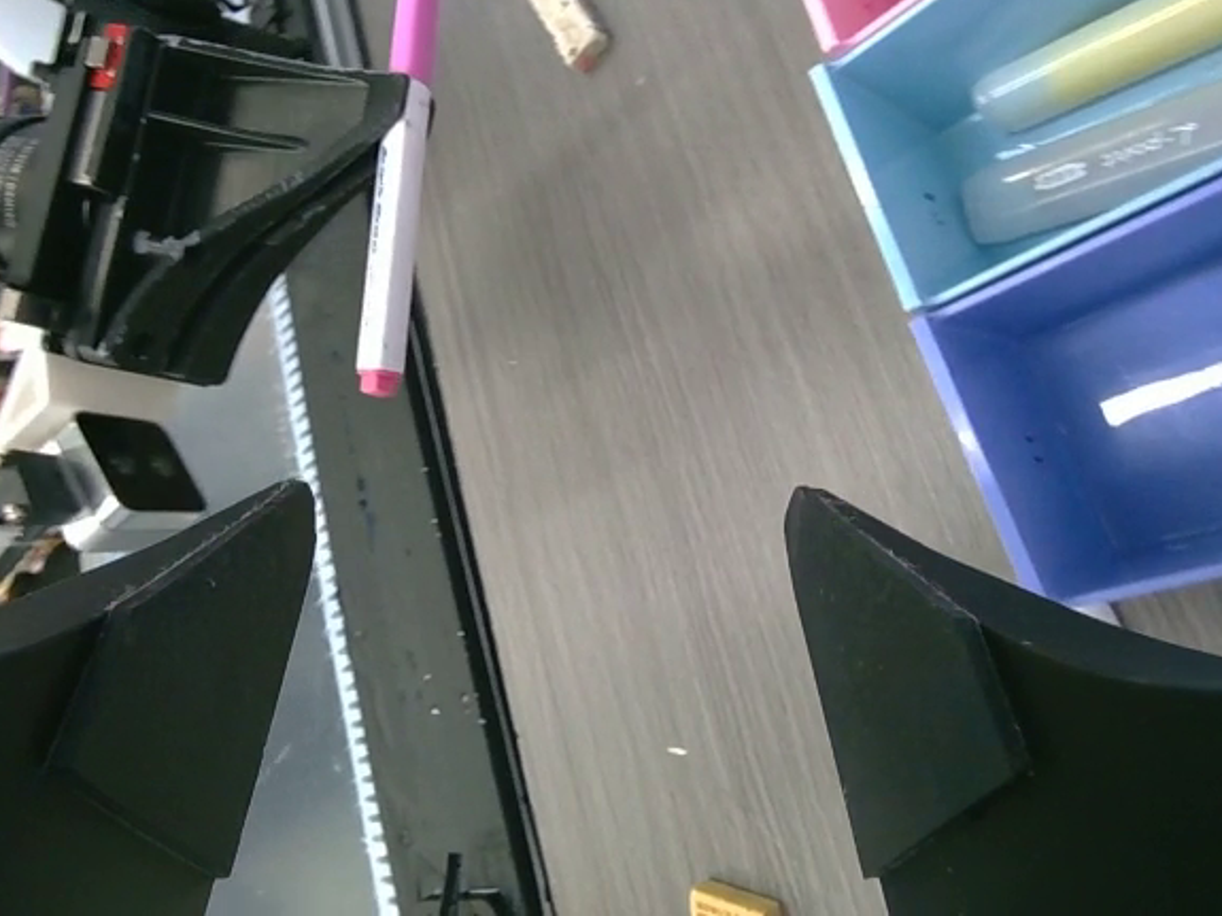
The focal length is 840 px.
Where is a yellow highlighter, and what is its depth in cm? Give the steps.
Pixel: (1189, 18)
Endpoints: (1101, 18), (1132, 81)
Size in the image = √((1132 - 1101)² + (81 - 18)²) = 70 px
Actual size ≈ 1.9 cm
Distance from the camera = focal length × actual size / size in the image = 840 × 1.9 / 70 = 22.8 cm
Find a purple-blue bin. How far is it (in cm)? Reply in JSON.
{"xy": [1084, 372], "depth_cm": 24.1}
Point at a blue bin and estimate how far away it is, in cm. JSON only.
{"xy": [910, 134], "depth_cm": 24.5}
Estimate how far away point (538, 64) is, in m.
0.410
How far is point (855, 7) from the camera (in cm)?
24.1
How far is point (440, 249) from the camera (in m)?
0.460
